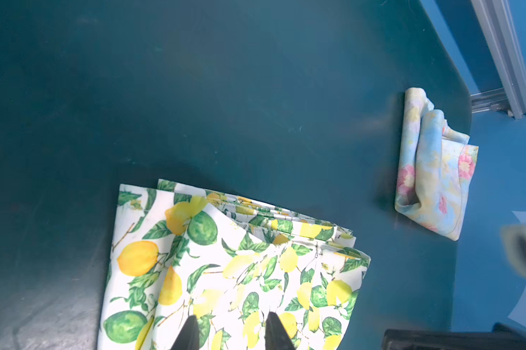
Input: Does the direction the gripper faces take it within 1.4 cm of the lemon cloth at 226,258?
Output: nope
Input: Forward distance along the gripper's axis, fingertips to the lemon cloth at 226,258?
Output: ~4.6 cm
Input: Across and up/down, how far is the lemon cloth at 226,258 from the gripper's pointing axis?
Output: 0.5 cm left; 2.4 cm down
